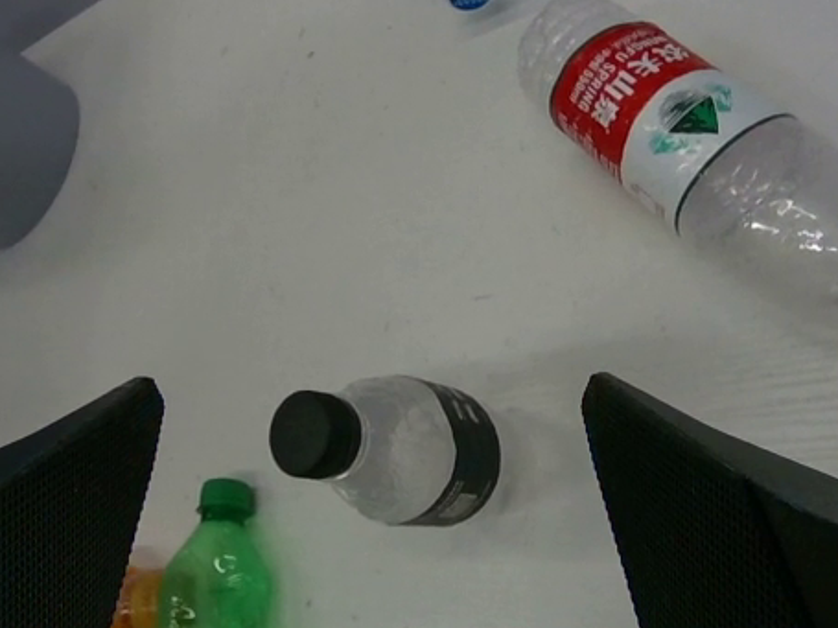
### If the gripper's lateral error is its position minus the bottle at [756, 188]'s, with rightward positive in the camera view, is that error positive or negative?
negative

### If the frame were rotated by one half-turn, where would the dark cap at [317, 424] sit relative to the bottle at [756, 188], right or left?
right

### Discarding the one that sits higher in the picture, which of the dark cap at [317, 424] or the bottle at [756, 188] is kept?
the dark cap

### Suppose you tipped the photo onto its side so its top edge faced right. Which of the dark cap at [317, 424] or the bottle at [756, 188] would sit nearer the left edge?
the dark cap

